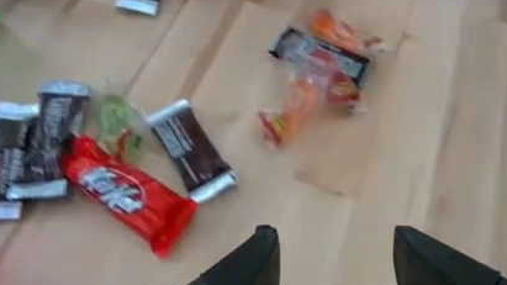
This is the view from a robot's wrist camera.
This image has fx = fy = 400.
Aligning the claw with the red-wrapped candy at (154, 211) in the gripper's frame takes 9.7 centimetres to the left and 4.7 centimetres down.
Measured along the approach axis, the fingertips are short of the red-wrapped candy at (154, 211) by 11.6 centimetres.
